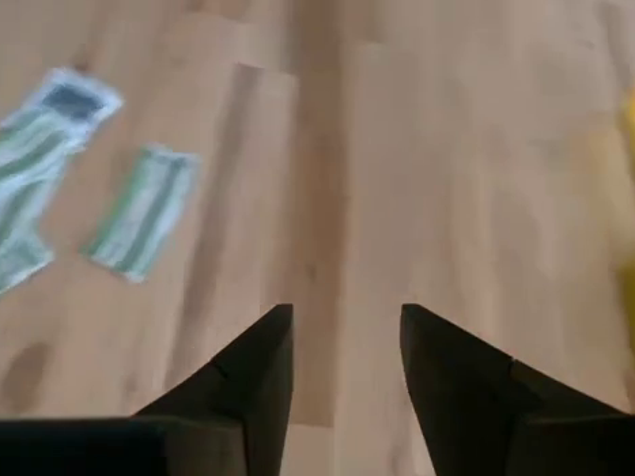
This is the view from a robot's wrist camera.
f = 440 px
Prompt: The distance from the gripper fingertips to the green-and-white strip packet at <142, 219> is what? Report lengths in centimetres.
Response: 18.1cm

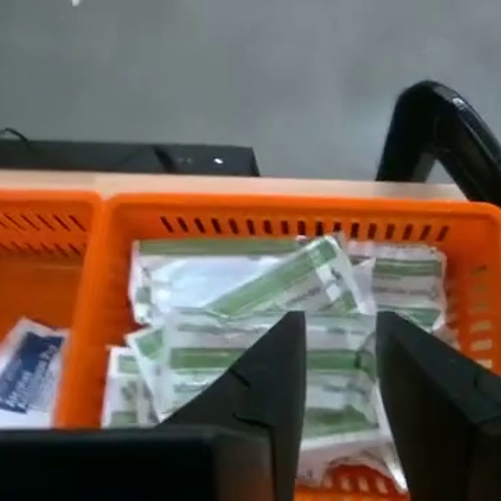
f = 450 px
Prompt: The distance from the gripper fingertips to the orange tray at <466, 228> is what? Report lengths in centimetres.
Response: 8.0cm

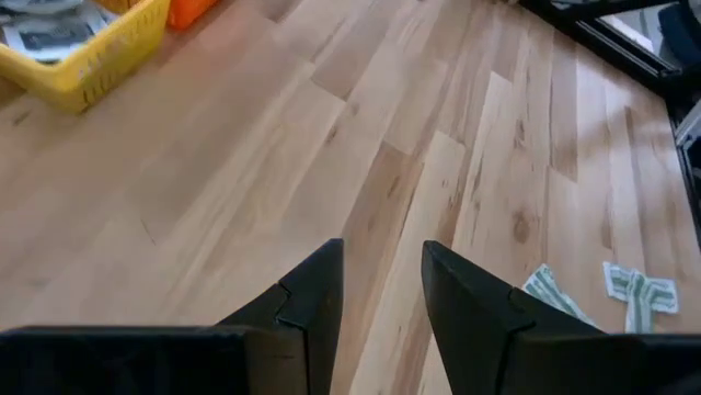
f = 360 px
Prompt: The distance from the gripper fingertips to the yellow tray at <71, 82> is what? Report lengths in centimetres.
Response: 21.3cm

